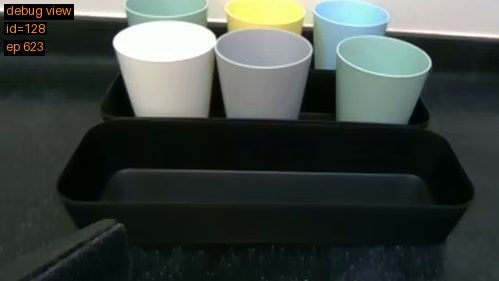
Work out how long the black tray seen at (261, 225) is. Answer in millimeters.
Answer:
263
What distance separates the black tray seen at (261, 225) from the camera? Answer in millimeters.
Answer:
271
